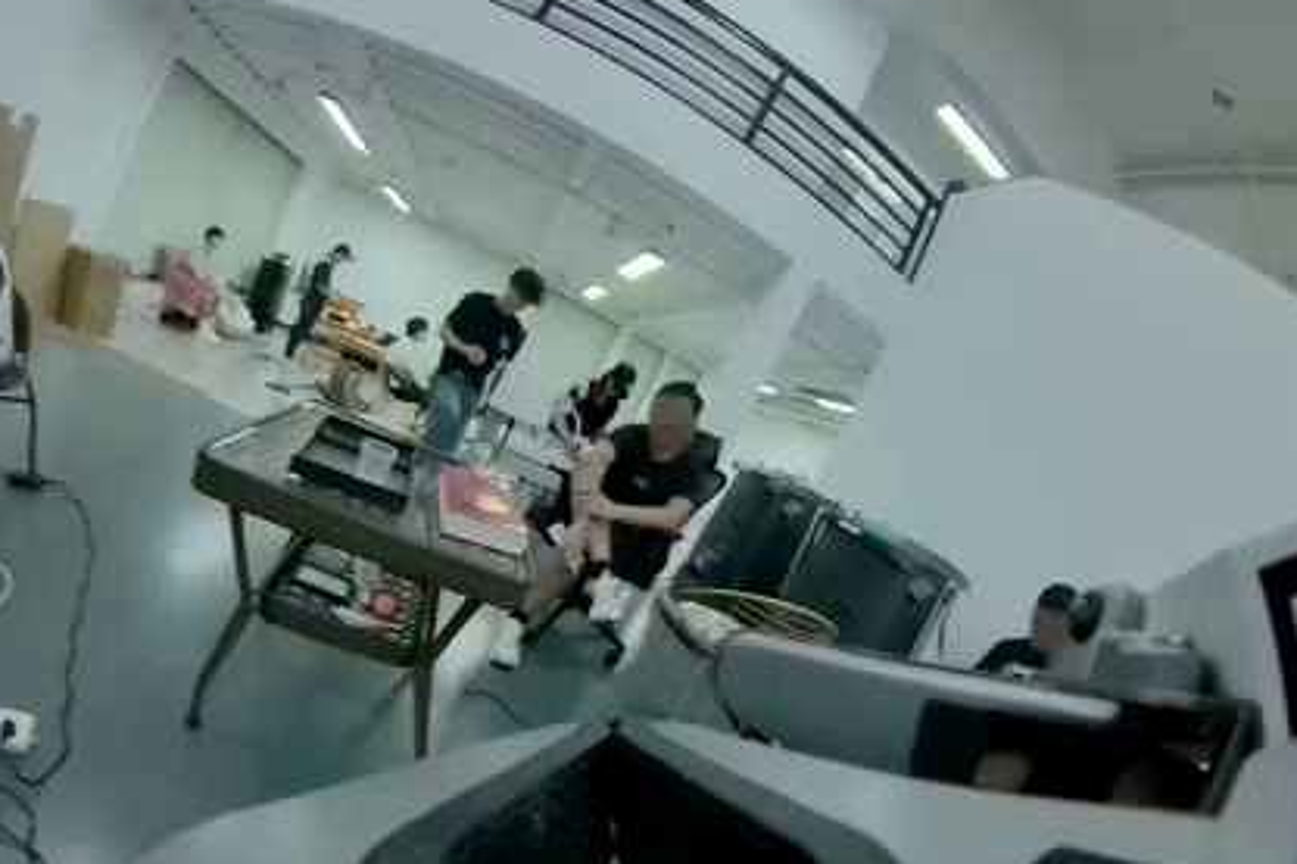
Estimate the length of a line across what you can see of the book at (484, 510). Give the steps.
Real size ≈ 17.3 cm
Opposite edges: (437, 497), (521, 521)
Size in the image = √((521 − 437)² + (521 − 497)²) = 87 px
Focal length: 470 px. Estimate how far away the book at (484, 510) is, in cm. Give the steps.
Depth = focal length × real size / size in the image = 470 × 17.3 / 87 = 93.5 cm
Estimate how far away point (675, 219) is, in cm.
350.7
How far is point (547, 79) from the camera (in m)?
2.150
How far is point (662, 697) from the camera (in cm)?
191.8
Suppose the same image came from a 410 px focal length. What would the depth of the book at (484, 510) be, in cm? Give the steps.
Depth = focal length × real size / size in the image = 410 × 17.3 / 87 = 81.5 cm
